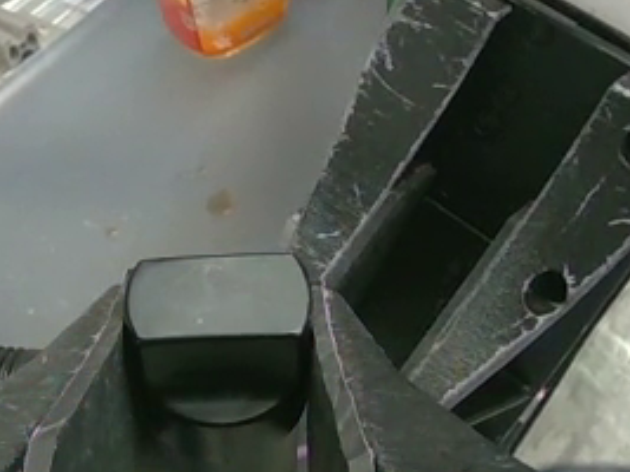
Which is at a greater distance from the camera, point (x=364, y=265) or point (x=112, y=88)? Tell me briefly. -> Measured from the camera, the farther of point (x=364, y=265) and point (x=112, y=88) is point (x=112, y=88).
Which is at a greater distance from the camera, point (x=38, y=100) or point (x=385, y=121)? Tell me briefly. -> Measured from the camera, the farther of point (x=38, y=100) and point (x=385, y=121) is point (x=38, y=100).
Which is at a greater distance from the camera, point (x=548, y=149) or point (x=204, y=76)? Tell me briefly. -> Measured from the camera, the farther of point (x=548, y=149) and point (x=204, y=76) is point (x=204, y=76).
